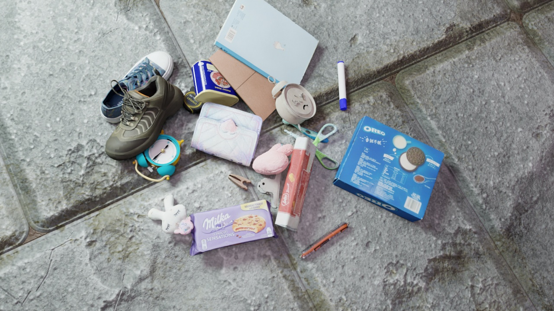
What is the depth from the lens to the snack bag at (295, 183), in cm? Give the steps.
Edge pixels: (307, 137), (285, 227)
Actual size across the view ≈ 22.7 cm
Size in the image = √((307 − 285)² + (227 − 137)²) = 93 px
Focal length ≈ 400 px
Depth = focal length × actual size ÷ size in the image = 400 × 22.7 ÷ 93 = 97.6 cm
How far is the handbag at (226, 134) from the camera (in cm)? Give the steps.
Edge pixels: (196, 123), (257, 142)
Actual size across the view ≈ 16.2 cm
Size in the image = √((257 − 196)² + (142 − 123)²) = 64 px
Depth = focal length × actual size ÷ size in the image = 400 × 16.2 ÷ 64 = 101.2 cm
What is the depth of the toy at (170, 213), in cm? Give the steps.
Edge pixels: (163, 199), (193, 228)
Actual size across the view ≈ 9.5 cm
Size in the image = √((193 − 163)² + (228 − 199)²) = 42 px
Depth = focal length × actual size ÷ size in the image = 400 × 9.5 ÷ 42 = 90.5 cm
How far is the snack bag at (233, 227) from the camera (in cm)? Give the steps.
Edge pixels: (191, 234), (272, 217)
Actual size across the view ≈ 19.5 cm
Size in the image = √((272 − 191)² + (234 − 217)²) = 83 px
Depth = focal length × actual size ÷ size in the image = 400 × 19.5 ÷ 83 = 94.0 cm
